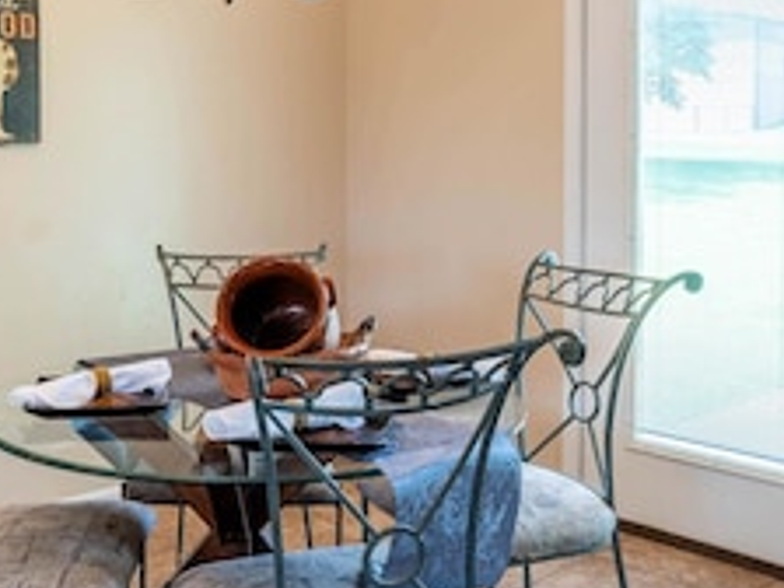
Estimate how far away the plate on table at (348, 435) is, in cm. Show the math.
Edges: (300, 438), (388, 429)
Physical size ~ 14.6 cm
Size in the image = sqrt((388 - 300)**2 + (438 - 429)**2) = 88 px
Focal length ~ 1100 px
Depth = focal length * physical size / size in the image = 1100 * 14.6 / 88 = 182.5 cm
